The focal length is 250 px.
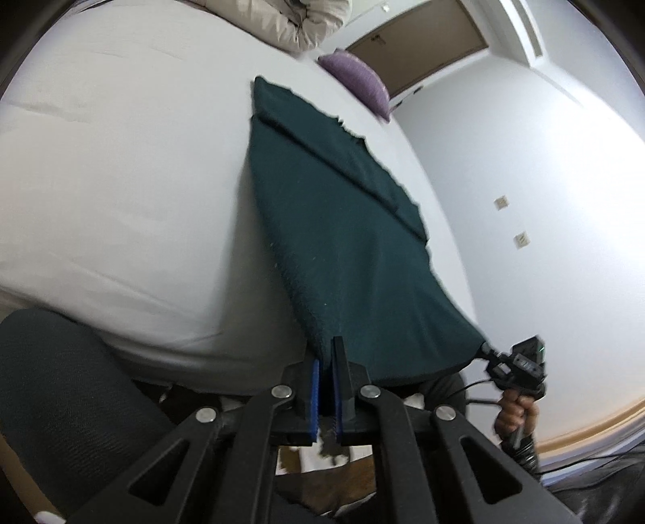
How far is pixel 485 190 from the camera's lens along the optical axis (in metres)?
1.459

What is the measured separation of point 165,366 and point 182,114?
24.2 cm

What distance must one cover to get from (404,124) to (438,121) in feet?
1.395

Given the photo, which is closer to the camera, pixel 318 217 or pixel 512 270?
pixel 318 217

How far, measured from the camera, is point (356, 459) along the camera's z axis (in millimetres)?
246

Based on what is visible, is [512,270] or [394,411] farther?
[512,270]

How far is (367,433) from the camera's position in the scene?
0.063 meters

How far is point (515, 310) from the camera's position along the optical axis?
3.868 ft

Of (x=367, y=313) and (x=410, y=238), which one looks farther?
(x=410, y=238)

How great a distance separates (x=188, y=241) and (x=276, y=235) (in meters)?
0.073

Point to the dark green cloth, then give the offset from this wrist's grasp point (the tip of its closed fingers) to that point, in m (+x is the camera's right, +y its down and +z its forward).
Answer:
[343,241], offset (0.025, -0.080, 0.164)

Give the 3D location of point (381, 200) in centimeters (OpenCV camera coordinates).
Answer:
(11.1, -15.1, 44.5)

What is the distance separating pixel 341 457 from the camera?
236mm

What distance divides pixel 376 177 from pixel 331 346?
1.464 feet

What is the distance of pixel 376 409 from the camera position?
69 millimetres

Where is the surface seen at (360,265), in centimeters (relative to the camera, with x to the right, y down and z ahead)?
(4.6, -1.7, 30.2)

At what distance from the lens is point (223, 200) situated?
0.197m

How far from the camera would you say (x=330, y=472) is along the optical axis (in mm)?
217
